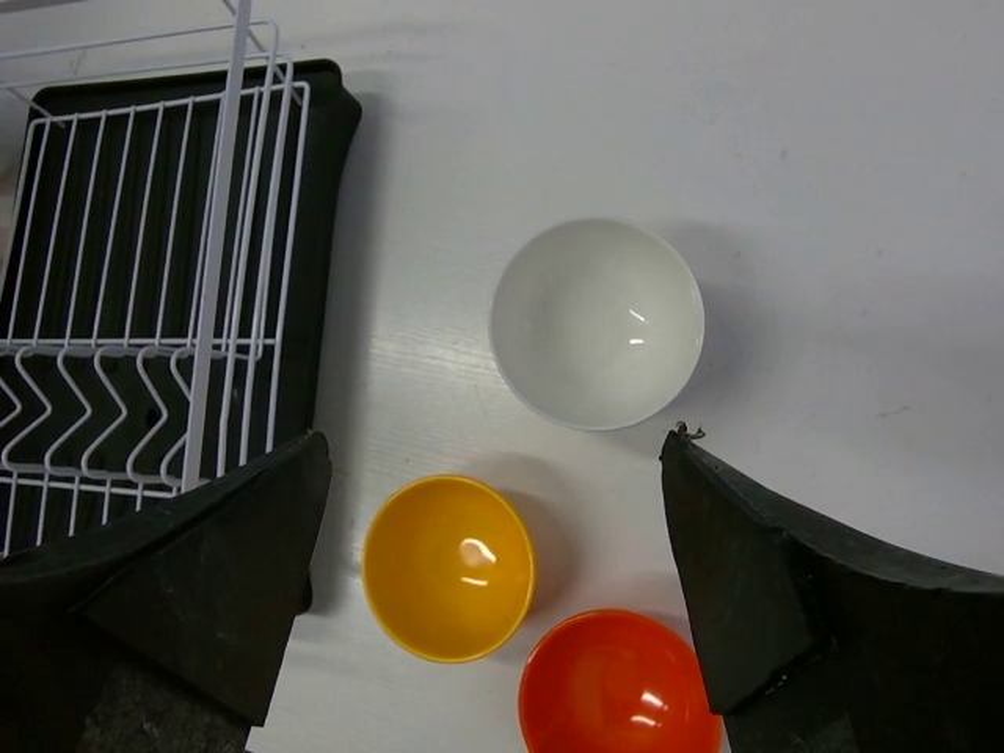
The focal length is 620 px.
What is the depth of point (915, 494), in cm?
36.7
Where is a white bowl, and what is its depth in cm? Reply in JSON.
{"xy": [598, 309], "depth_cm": 39.8}
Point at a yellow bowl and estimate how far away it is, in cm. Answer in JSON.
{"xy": [447, 556], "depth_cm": 41.2}
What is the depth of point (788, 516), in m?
0.093
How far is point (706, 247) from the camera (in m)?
0.415
